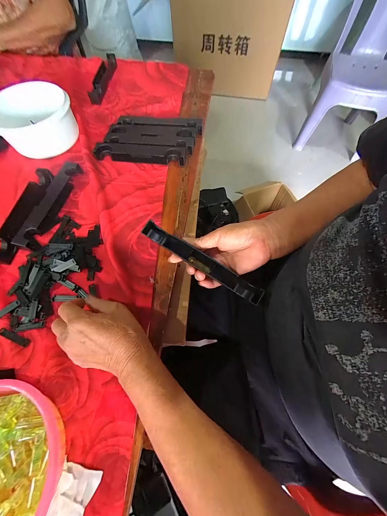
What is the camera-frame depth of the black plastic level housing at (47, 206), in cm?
39.1
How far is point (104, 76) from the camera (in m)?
0.56
